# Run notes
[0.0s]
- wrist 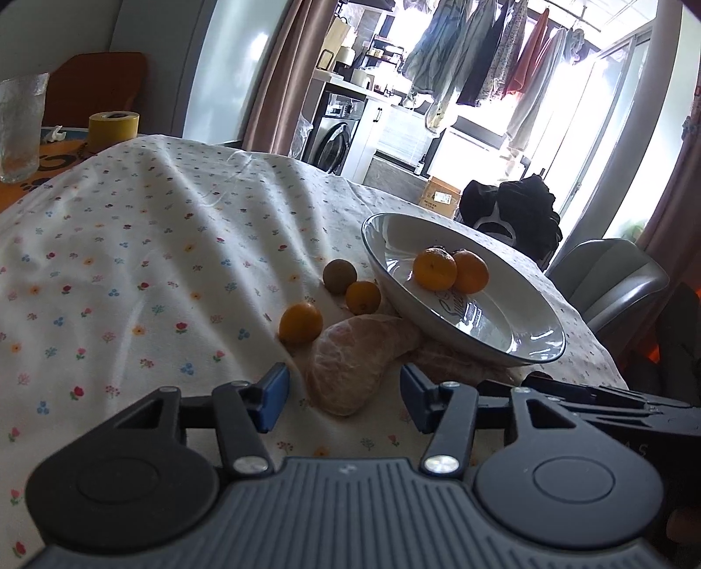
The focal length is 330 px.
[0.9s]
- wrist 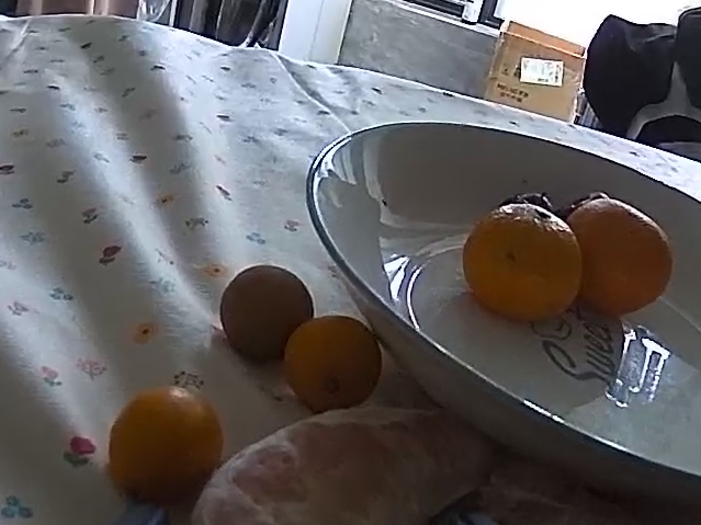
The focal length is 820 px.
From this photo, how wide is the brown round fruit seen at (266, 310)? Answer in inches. 0.9 inches
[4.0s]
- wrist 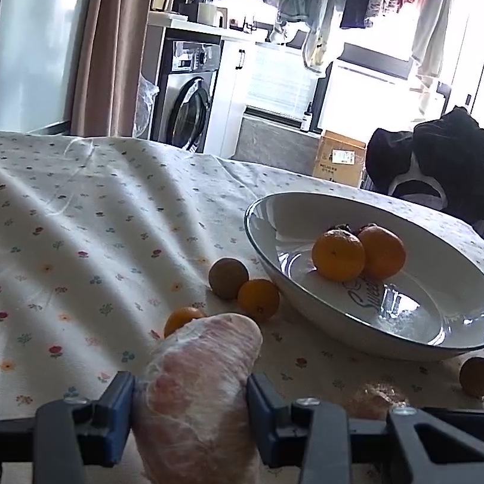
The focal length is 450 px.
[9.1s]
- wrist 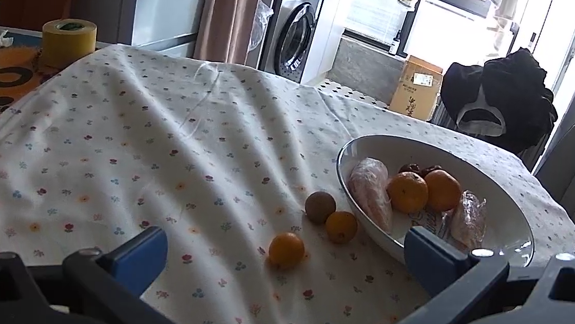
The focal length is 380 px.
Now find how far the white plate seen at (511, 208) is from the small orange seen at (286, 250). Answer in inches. 10.0 inches
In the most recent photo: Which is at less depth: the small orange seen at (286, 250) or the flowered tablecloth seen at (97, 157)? The small orange
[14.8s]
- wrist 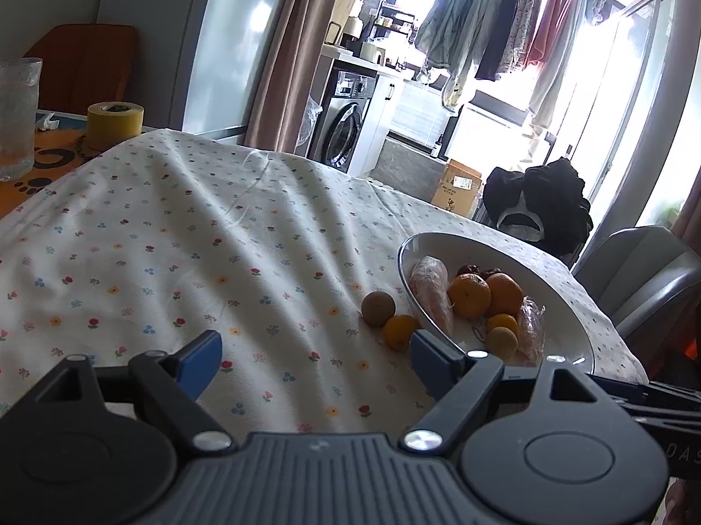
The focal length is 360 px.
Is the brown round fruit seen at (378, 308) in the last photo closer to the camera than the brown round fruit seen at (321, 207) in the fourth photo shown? Yes
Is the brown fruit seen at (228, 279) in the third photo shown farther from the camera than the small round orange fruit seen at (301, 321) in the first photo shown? Yes
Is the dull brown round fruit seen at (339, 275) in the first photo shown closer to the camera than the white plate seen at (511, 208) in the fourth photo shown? Yes
